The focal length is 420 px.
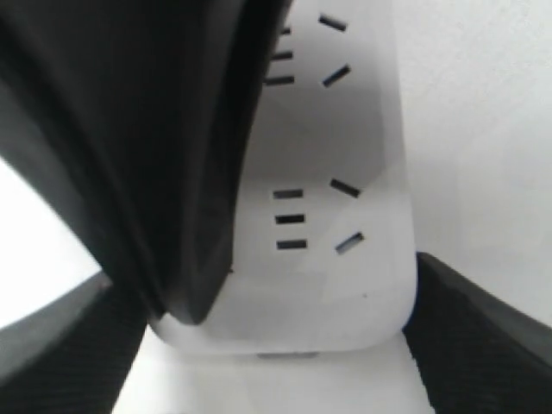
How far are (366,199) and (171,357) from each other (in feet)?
0.282

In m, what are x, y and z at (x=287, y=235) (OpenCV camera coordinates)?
(0.003, 0.011, 0.102)

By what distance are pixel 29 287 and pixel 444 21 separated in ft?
0.539

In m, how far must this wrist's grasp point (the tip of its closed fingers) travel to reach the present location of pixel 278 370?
0.030

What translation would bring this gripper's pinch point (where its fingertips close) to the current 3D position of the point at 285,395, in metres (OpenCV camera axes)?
(0.002, 0.033, 0.014)

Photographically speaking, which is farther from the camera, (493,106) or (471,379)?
(493,106)

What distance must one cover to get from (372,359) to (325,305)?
4.3cm

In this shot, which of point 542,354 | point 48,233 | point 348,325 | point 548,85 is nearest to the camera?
point 542,354

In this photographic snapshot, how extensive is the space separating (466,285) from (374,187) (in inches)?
1.17

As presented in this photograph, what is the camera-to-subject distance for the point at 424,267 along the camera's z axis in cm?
10.7

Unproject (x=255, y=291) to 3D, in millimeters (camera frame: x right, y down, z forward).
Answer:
(-4, 25, 101)

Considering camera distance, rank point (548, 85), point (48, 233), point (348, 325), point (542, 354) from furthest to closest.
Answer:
point (48, 233) → point (548, 85) → point (348, 325) → point (542, 354)

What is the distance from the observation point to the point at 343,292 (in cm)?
10.0

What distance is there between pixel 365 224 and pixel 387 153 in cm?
1.8

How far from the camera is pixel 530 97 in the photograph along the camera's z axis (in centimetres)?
12.9

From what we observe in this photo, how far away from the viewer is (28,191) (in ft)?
0.498

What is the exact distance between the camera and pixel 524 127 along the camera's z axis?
0.129 metres

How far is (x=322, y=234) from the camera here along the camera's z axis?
102 millimetres

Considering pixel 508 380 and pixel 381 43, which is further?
pixel 381 43

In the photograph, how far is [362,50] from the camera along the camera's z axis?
0.104 meters

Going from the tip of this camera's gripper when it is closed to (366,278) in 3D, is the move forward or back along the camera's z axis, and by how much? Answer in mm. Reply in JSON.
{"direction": "back", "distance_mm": 20}

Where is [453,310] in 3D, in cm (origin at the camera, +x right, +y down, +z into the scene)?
(3.9, 2.7, 9.3)

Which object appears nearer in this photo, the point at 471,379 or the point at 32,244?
the point at 471,379

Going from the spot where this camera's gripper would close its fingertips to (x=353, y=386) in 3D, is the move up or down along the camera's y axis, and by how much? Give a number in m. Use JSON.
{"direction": "down", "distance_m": 0.029}

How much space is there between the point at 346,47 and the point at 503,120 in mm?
59

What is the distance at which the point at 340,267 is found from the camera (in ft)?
0.331

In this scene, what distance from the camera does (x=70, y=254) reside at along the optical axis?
0.486 ft
